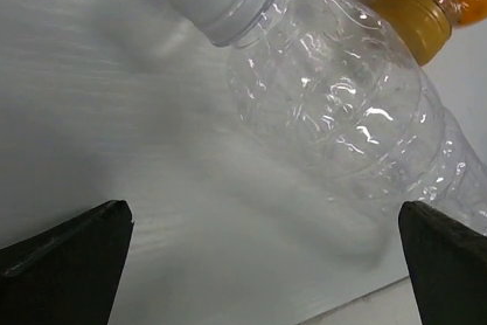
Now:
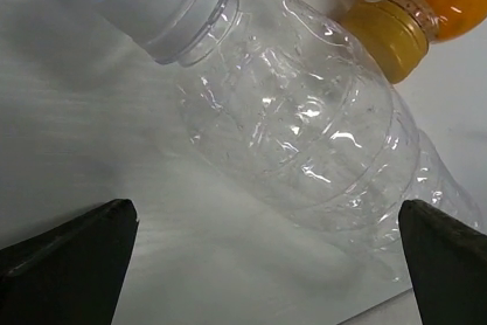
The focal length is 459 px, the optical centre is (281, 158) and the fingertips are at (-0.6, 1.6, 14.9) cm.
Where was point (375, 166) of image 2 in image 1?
[405, 137]
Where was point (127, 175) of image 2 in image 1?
[183, 148]
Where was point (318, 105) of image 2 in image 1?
[351, 86]
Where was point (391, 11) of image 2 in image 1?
out of view
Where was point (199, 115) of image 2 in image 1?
[246, 93]
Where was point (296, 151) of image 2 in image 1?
[332, 124]
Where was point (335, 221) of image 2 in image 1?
[368, 189]
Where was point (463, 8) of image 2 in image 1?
out of view
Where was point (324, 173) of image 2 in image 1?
[358, 145]
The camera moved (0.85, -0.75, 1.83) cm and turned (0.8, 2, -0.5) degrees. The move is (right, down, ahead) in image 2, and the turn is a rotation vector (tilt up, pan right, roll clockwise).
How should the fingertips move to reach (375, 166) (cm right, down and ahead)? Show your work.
Match in image 1: (405, 137)
Lens distortion: small
Corrected for the turn = (405, 137) rotated by (-0.8, -2, 0.5) degrees = (388, 145)
Disparity in y = 145 - 166 = -21 px
Pixels from centre = 145 - 158 = -13 px
Depth = (focal length × move down - pixels from centre × move ahead) / disparity = (459 × (-0.75) - (-13) × 1.83) / (-21) = (-344.25 - (-23.79)) / (-21) = -320.46 / (-21) = 15.3 cm
Right of the camera = (x - centre x) × depth / focal length = (375 - 281) × 15.3 / 459 = 3.1 cm
Down from the camera = (y - centre y) × depth / focal length = (166 - 158) × 15.3 / 459 = 0.3 cm
Offset = (right, down, depth) - fingertips = (3.1, 0.3, 15.3) - (-0.6, 1.6, 14.9) = (3.7, -1.3, 0.4) cm
Between the fingers? maybe
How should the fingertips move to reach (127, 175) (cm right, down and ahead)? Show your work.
Match in image 1: (183, 148)
Lens distortion: small
Corrected for the turn = (183, 148) rotated by (-0.8, -2, 0.5) degrees = (166, 153)
Disparity in x = 166 - 127 = 39 px
Pixels from centre = 166 - 281 = -115 px
Depth = (focal length × move right - pixels from centre × move ahead) / disparity = (459 × 0.85 - (-115) × 1.83) / 39 = (390.15 - (-210.45)) / 39 = 600.6 / 39 = 15.4 cm
Right of the camera = (x - centre x) × depth / focal length = (127 - 281) × 15.4 / 459 = -5.2 cm
Down from the camera = (y - centre y) × depth / focal length = (175 - 158) × 15.4 / 459 = 0.6 cm
Offset = (right, down, depth) - fingertips = (-5.2, 0.6, 15.4) - (-0.6, 1.6, 14.9) = (-4.6, -1.0, 0.5) cm
Between the fingers? maybe
